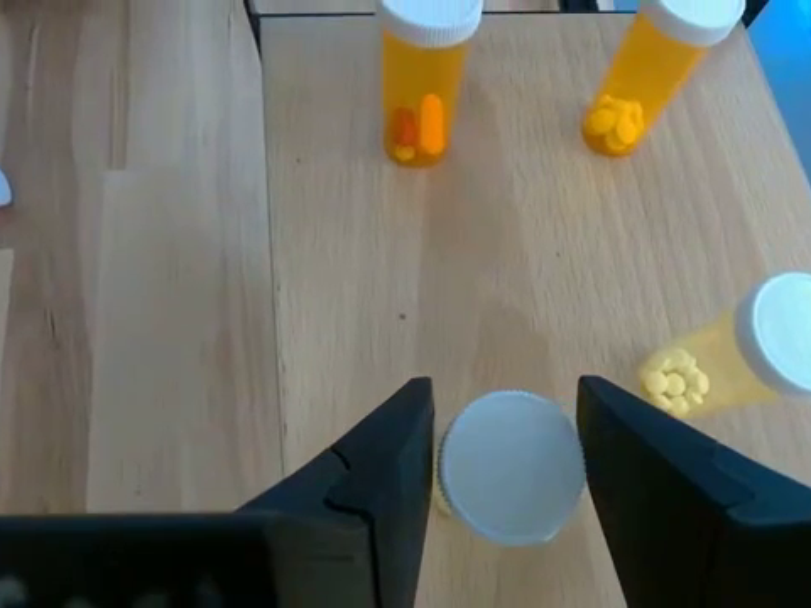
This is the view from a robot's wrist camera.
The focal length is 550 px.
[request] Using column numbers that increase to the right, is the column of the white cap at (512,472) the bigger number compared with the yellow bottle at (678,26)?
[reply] No.
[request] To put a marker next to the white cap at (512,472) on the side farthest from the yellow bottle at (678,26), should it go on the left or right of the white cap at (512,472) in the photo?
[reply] Left.
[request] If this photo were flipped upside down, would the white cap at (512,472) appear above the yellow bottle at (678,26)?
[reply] Yes.
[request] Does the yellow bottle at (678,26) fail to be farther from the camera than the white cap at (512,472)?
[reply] No.
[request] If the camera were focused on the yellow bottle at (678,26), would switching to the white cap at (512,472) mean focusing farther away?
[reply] No.
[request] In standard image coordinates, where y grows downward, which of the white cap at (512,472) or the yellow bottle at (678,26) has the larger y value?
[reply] The white cap.
